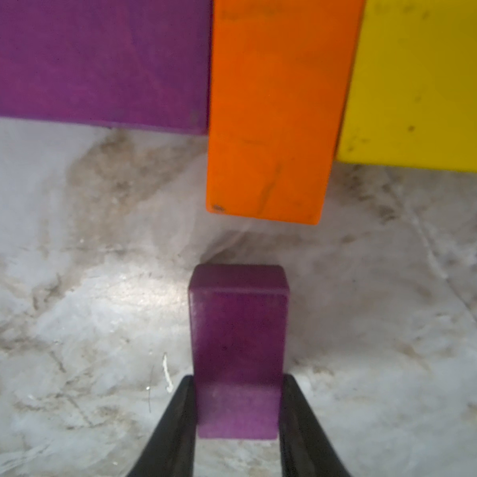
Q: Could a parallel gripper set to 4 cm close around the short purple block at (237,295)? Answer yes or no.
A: Yes
